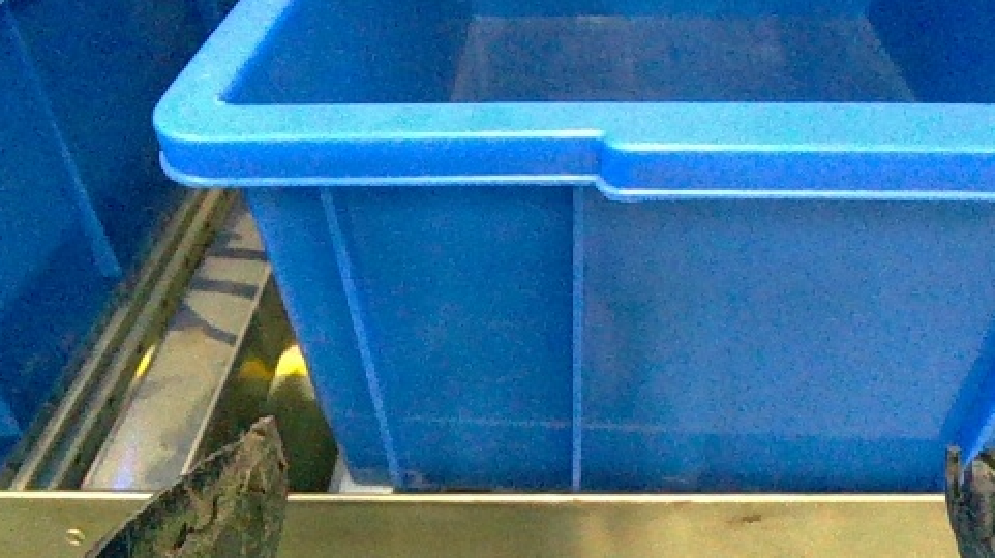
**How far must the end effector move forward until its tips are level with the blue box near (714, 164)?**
About 9.9 centimetres along the axis.

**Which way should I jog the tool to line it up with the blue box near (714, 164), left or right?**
I'd say right.

